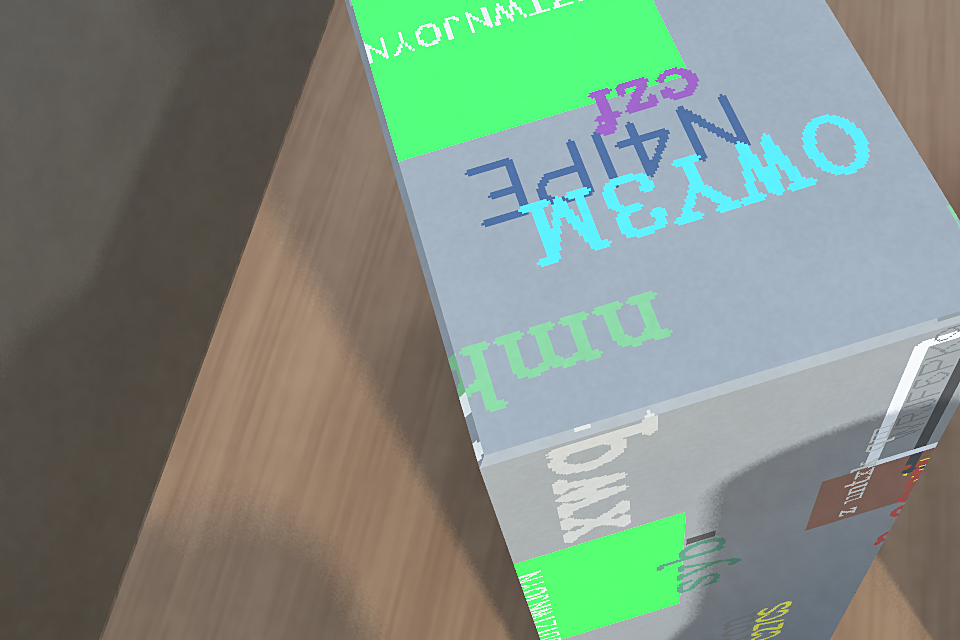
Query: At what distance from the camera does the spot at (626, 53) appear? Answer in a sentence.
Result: Along the camera's viewing axis, the spot at (626, 53) is 13.0 cm out.
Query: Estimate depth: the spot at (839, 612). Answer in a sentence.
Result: From the viewpoint of this photo, the spot at (839, 612) is 20.4 cm away.
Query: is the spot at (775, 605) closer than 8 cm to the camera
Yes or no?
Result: No.
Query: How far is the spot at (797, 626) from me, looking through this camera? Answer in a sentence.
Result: The range from the camera to the spot at (797, 626) is 20.4 cm.
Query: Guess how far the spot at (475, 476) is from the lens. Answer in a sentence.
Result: From the viewpoint of this photo, the spot at (475, 476) is 35.6 cm away.
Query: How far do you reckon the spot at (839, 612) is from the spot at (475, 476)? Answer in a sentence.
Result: As the crow flies, the spot at (839, 612) to the spot at (475, 476) is 16.7 cm.
